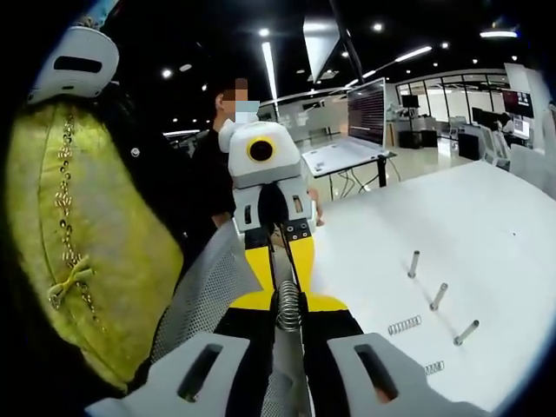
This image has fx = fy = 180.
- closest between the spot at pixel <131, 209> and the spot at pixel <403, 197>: spot at pixel <131, 209>
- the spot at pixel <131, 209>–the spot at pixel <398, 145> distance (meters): 5.456
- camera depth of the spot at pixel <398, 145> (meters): 4.130
